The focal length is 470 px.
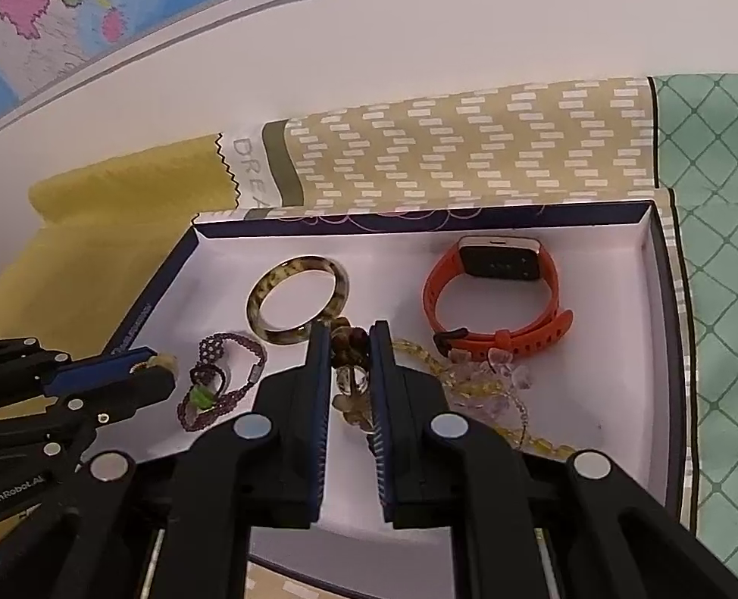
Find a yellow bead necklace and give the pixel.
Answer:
[526,441]

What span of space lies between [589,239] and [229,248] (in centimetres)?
23.3

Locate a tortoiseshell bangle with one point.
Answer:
(300, 301)

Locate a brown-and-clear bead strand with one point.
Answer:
[351, 376]

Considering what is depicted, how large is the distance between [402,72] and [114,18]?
0.271 m

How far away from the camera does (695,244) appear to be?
0.196 m

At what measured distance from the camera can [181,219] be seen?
397 mm

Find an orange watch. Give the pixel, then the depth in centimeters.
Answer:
(493,292), 23.2 centimeters

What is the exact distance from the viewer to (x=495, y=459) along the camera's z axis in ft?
0.232

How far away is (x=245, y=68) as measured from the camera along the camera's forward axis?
0.331 m

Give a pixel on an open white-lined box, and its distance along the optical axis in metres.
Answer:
[664,338], 0.167 metres

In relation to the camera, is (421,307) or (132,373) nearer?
(132,373)

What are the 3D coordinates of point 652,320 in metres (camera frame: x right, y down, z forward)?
(0.130, 0.015, 0.187)

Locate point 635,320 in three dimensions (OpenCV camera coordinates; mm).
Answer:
(123, 14, 192)

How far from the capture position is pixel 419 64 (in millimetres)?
289

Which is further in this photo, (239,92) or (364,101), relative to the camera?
(239,92)

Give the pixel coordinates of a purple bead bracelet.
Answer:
(229, 350)

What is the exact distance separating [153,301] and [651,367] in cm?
29.3

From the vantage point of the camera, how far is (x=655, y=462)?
0.487 feet

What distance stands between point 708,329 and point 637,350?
0.036 m

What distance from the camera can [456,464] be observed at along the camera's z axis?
0.074m

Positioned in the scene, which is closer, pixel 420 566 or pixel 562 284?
pixel 420 566

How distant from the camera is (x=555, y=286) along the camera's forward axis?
20.1 cm
